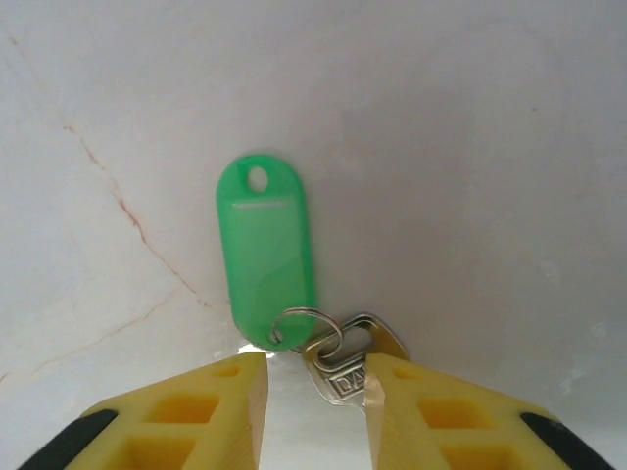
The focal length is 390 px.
<question>Give the true size of the bright green oval tag along its longest axis. Answer in cm.</question>
<answer>4.9 cm</answer>
<question>What is the distance between the camera and the silver key? Answer in cm.</question>
<answer>9.7 cm</answer>
